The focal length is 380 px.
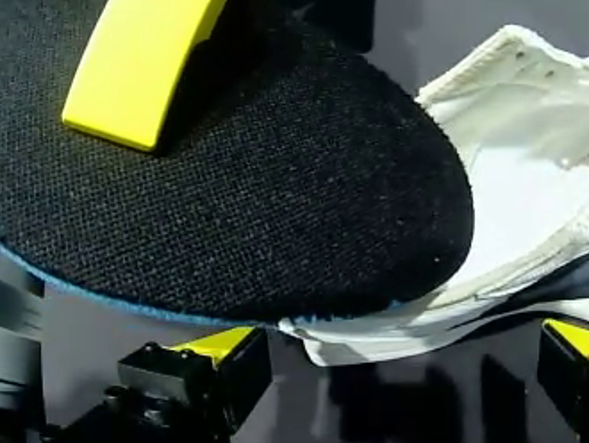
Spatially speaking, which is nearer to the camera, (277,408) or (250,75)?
(250,75)

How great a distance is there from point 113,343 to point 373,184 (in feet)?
0.804

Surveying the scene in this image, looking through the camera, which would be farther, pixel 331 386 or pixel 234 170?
pixel 331 386

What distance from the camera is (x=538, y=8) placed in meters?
0.241

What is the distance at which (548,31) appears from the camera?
22.7 centimetres

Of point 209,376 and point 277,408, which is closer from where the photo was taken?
point 209,376

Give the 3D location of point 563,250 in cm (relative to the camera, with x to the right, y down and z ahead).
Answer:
(6.9, 0.9, 8.1)

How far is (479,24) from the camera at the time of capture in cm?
25.2

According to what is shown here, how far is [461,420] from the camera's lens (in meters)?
0.156

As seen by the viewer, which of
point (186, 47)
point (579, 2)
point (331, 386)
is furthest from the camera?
point (579, 2)

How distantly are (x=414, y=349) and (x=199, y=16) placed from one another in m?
0.164

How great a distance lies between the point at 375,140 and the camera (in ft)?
0.282

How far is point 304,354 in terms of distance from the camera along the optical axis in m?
0.198

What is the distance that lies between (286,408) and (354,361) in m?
0.048

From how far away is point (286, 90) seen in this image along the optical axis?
0.271 ft

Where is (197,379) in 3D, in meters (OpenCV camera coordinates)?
(-0.023, 0.034, 0.077)

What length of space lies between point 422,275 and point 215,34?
0.075m

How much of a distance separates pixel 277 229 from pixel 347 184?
1.9cm

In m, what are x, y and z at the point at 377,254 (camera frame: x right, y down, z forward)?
(0.017, 0.007, 0.076)

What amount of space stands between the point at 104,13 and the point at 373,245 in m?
0.074

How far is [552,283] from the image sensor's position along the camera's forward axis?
106mm

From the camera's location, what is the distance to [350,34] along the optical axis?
0.289 m

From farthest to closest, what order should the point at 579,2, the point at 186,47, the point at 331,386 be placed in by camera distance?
the point at 579,2, the point at 331,386, the point at 186,47
